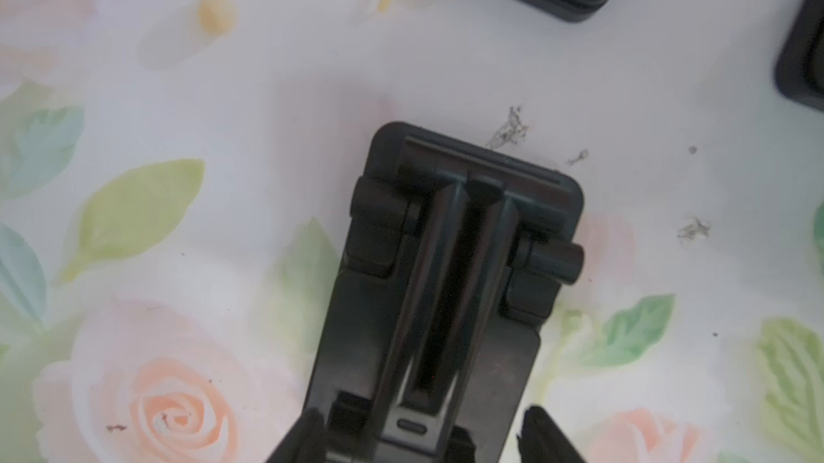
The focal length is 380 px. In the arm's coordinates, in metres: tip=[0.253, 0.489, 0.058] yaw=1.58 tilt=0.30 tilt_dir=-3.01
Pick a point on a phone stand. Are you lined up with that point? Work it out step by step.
Phone stand: pixel (441, 319)
Spot straight below the gripper: (426, 383)
Gap right in the picture ≈ 0.004 m
Gap up in the picture ≈ 0.017 m
Picture right, in the arm's axes = (cos(yaw), sin(yaw)) = (cos(1.58), sin(1.58)) = (-0.009, 1.000)
Picture up, in the arm's axes = (-sin(yaw), cos(yaw)) = (-1.000, -0.009)
Move = gap right * picture right + gap up * picture up = 0.004 * (-0.009, 1.000) + 0.017 * (-1.000, -0.009) = (-0.017, 0.004) m
New position = tip + move = (0.253, 0.489) + (-0.017, 0.004) = (0.236, 0.493) m
Length of the move = sqrt((-0.017)^2 + 0.004^2) = 0.017 m
Lined up (within 0.02 m)? 0.017 < 0.02, so yes
